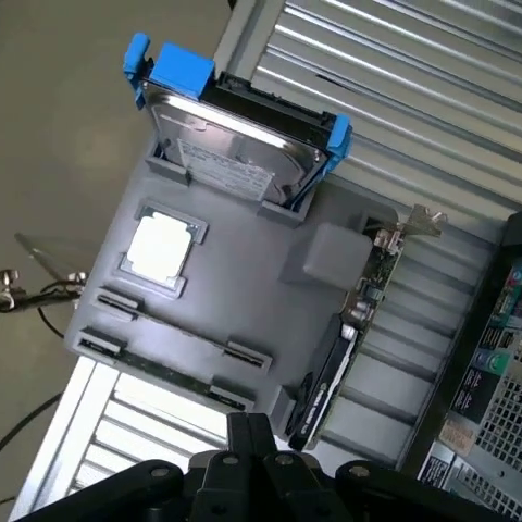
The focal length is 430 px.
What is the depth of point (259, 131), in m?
0.207
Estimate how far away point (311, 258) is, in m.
0.214
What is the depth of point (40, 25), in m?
1.249
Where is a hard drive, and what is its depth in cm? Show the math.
Location: (259, 147)
Opposite edges: (136, 92), (326, 171)
Size in pixels = sqrt((326 - 136)^2 + (171 - 92)^2) = 206 px
Actual size ≈ 10.8 cm
Distance = focal length * actual size / size in pixels = 430 * 10.8 / 206 = 22.5 cm
